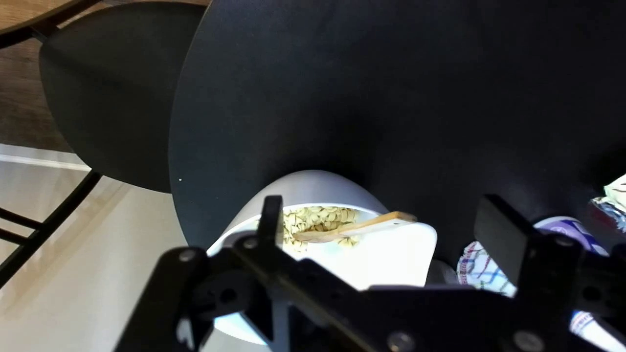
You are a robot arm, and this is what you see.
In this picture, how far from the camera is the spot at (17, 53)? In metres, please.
It's roughly 1.28 m from the lens.

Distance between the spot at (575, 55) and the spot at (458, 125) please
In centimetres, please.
Close to 16 cm.

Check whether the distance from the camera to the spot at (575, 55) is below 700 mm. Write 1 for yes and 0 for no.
1

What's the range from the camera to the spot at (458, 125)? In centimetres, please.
Close to 51 cm.

